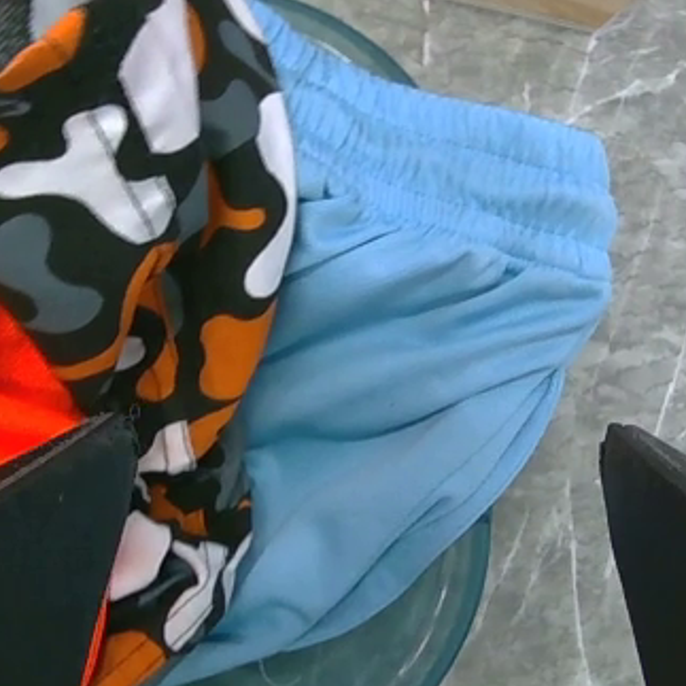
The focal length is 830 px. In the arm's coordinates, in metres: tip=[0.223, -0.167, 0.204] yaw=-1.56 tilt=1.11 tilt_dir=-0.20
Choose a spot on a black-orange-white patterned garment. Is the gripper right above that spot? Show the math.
Black-orange-white patterned garment: at (128, 187)
Going straight down, the gripper lands at: (231, 460)
Error right in the image ≈ -0.041 m
Error up in the image ≈ 0.053 m
Image right, in the arm's axes = (cos(yaw), sin(yaw)) = (cos(-1.56), sin(-1.56)) = (0.011, -1.000)
Image up, in the arm's axes = (-sin(yaw), cos(yaw)) = (1.000, 0.011)
Move = error right · image right + error up · image up = -0.041 · (0.011, -1.000) + 0.053 · (1.000, 0.011) = (0.053, 0.042) m
Goal = tip + move = (0.223, -0.167) + (0.053, 0.042) = (0.276, -0.125) m
Length of the move = √(0.053² + 0.042²) = 0.068 m
Lined up (within 0.02 m)? 0.068 ≥ 0.02, so no
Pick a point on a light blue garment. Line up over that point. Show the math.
Light blue garment: at (404, 336)
Going straight down, the gripper lands at: (231, 460)
Error right in the image ≈ 0.051 m
Error up in the image ≈ 0.041 m
Image right, in the arm's axes = (cos(yaw), sin(yaw)) = (cos(-1.56), sin(-1.56)) = (0.011, -1.000)
Image up, in the arm's axes = (-sin(yaw), cos(yaw)) = (1.000, 0.011)
Move = error right · image right + error up · image up = 0.051 · (0.011, -1.000) + 0.041 · (1.000, 0.011) = (0.042, -0.051) m
Goal = tip + move = (0.223, -0.167) + (0.042, -0.051) = (0.265, -0.218) m
Length of the move = √(0.042² + (-0.051)²) = 0.066 m
Lined up already (within 0.02 m)? 0.066 ≥ 0.02, so no
